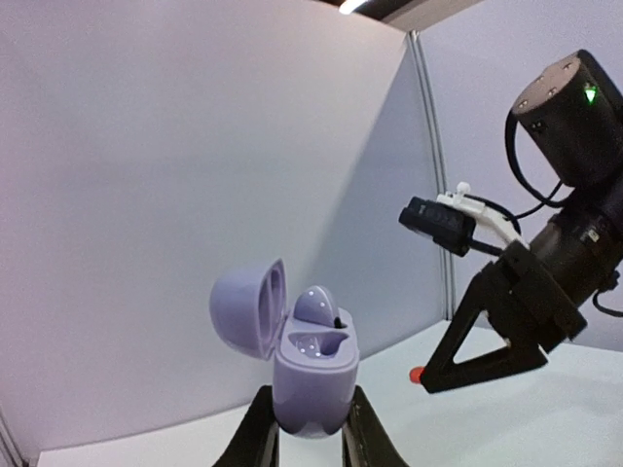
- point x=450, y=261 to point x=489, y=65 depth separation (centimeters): 21
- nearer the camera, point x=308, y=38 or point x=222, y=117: point x=222, y=117
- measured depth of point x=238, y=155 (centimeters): 64
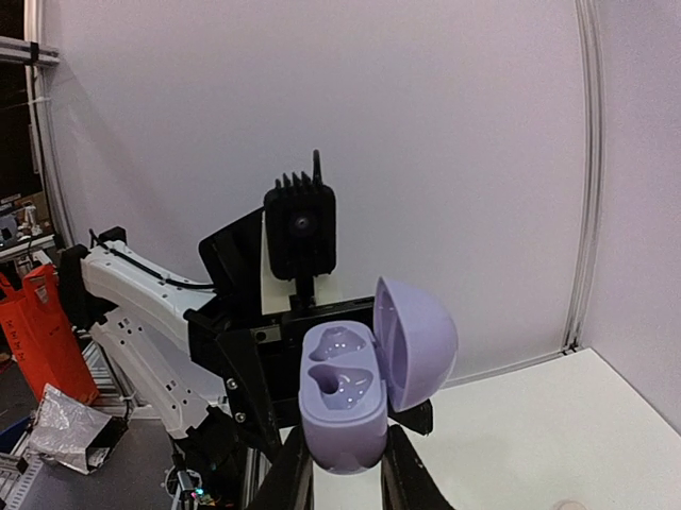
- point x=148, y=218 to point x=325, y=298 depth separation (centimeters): 34
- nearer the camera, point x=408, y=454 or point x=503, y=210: point x=408, y=454
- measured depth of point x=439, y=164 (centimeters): 59
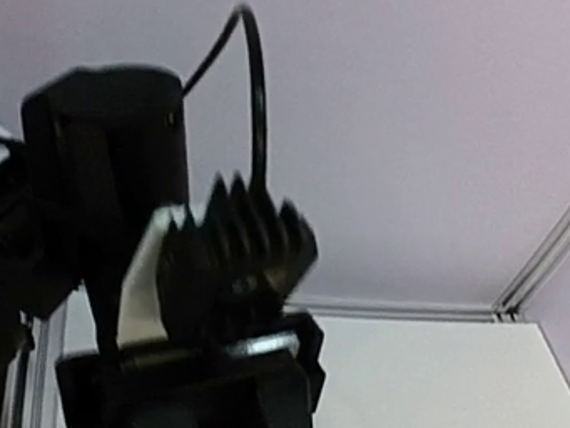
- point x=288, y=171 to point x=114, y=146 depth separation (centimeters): 43
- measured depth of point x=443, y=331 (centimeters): 77
